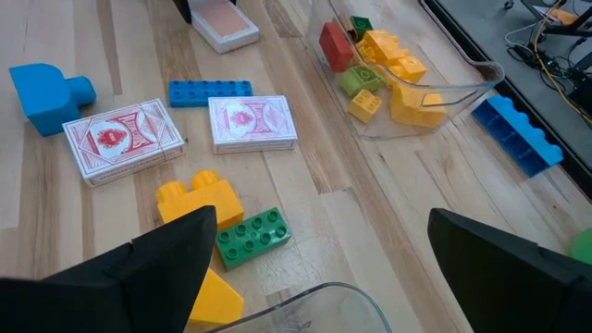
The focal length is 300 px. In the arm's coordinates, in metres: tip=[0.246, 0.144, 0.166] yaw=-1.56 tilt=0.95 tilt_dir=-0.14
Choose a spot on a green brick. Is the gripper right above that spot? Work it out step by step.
Green brick: at (262, 232)
Where the gripper would land: (263, 302)
Error right in the picture ≈ -0.007 m
Error up in the picture ≈ 0.056 m
Picture right, in the arm's axes = (cos(yaw), sin(yaw)) = (cos(-1.56), sin(-1.56)) = (0.011, -1.000)
Picture up, in the arm's axes = (-sin(yaw), cos(yaw)) = (1.000, 0.011)
Move = error right × picture right + error up × picture up = -0.007 × (0.011, -1.000) + 0.056 × (1.000, 0.011) = (0.056, 0.008) m
Goal = tip + move = (0.246, 0.144) + (0.056, 0.008) = (0.302, 0.152) m
Length of the move = √(0.056² + 0.008²) = 0.057 m
Lined up (within 0.02 m)? 0.057 ≥ 0.02, so no
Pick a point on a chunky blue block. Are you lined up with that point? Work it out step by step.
Chunky blue block: at (52, 95)
Where the gripper would land: (263, 302)
Error right in the picture ≈ -0.214 m
Error up in the picture ≈ 0.163 m
Picture right, in the arm's axes = (cos(yaw), sin(yaw)) = (cos(-1.56), sin(-1.56)) = (0.011, -1.000)
Picture up, in the arm's axes = (-sin(yaw), cos(yaw)) = (1.000, 0.011)
Move = error right × picture right + error up × picture up = -0.214 × (0.011, -1.000) + 0.163 × (1.000, 0.011) = (0.161, 0.216) m
Goal = tip + move = (0.246, 0.144) + (0.161, 0.216) = (0.407, 0.360) m
Length of the move = √(0.161² + 0.216²) = 0.269 m
Lined up (within 0.02 m)? 0.269 ≥ 0.02, so no
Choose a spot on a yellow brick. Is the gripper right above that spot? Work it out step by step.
Yellow brick: at (364, 104)
Where the gripper would land: (263, 302)
Error right in the picture ≈ 0.105 m
Error up in the picture ≈ 0.223 m
Picture right, in the arm's axes = (cos(yaw), sin(yaw)) = (cos(-1.56), sin(-1.56)) = (0.011, -1.000)
Picture up, in the arm's axes = (-sin(yaw), cos(yaw)) = (1.000, 0.011)
Move = error right × picture right + error up × picture up = 0.105 × (0.011, -1.000) + 0.223 × (1.000, 0.011) = (0.224, -0.103) m
Goal = tip + move = (0.246, 0.144) + (0.224, -0.103) = (0.470, 0.041) m
Length of the move = √(0.224² + (-0.103)²) = 0.247 m
Lined up (within 0.02 m)? 0.247 ≥ 0.02, so no
